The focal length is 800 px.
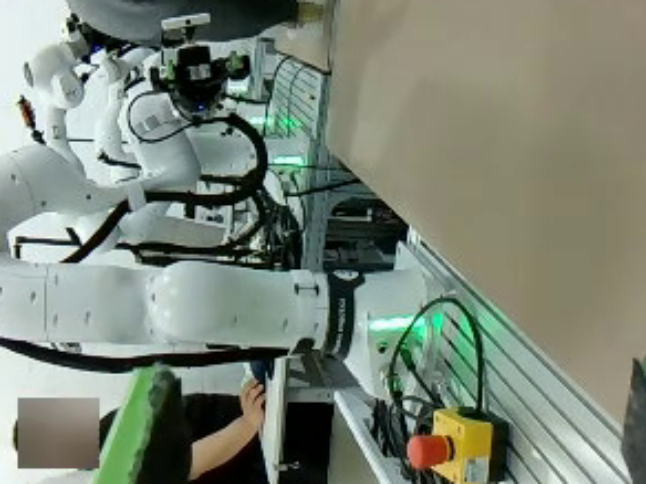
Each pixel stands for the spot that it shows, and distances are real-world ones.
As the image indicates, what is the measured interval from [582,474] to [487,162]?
0.311 meters

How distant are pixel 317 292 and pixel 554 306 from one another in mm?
618

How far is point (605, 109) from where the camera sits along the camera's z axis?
45.1 cm

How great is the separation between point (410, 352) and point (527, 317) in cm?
57.3

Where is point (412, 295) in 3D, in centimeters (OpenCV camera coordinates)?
(12.5, 7.5, 112.0)

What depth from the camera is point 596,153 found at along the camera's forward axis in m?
0.461

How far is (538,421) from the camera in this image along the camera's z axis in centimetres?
79.1

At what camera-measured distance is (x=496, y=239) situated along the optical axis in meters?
0.598

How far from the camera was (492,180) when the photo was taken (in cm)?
61.6

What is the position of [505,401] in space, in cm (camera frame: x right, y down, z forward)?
(20.2, 18.2, 87.6)

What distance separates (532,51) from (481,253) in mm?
166

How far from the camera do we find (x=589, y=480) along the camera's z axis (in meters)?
0.684

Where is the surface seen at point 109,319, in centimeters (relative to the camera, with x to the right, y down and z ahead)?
(-26.8, 10.0, 98.5)

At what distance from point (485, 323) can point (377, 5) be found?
1.400ft

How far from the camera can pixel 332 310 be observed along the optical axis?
1.097 meters

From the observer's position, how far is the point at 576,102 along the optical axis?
486 mm

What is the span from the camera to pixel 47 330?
3.138ft
